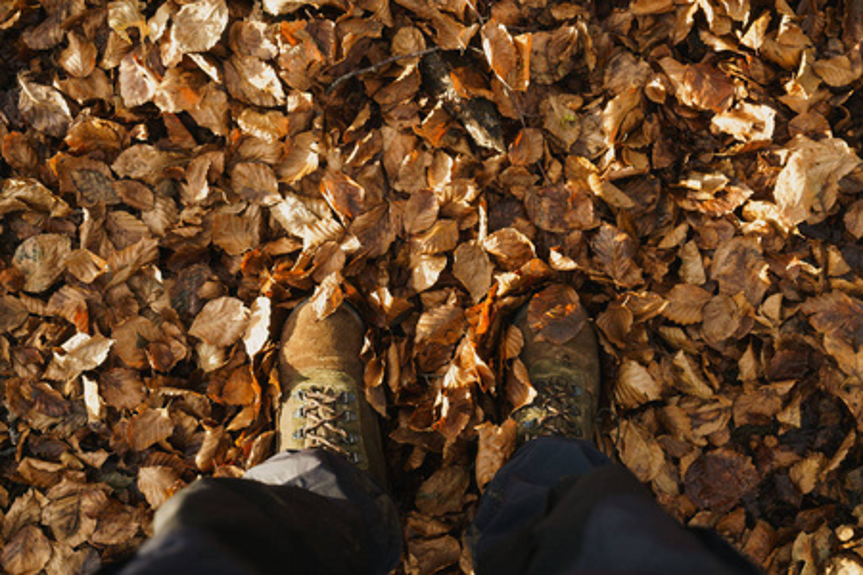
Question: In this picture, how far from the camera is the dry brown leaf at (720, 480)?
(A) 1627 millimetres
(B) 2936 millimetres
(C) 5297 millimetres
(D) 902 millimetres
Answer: D

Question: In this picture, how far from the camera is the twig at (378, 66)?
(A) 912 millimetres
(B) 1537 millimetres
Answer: A

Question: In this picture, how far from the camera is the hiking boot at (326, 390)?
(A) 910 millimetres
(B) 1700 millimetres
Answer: A

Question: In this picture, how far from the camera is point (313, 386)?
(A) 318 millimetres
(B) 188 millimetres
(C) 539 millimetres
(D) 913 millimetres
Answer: D

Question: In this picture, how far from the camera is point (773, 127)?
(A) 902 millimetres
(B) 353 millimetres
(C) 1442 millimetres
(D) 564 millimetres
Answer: A

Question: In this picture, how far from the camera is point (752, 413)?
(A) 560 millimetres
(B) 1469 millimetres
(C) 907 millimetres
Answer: C

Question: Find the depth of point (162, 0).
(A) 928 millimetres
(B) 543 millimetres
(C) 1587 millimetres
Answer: A

